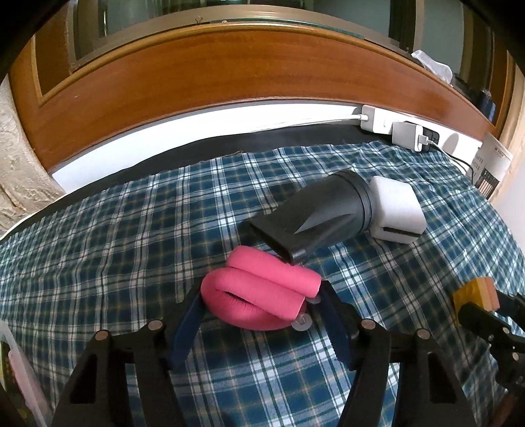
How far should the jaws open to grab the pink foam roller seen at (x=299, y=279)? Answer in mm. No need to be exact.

roughly 12 millimetres

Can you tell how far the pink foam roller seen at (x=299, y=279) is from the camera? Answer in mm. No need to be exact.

roughly 98 millimetres

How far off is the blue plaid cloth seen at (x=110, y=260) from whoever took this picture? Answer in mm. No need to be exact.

roughly 136 millimetres

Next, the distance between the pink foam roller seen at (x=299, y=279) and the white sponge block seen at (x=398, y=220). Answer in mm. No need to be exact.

roughly 100 millimetres

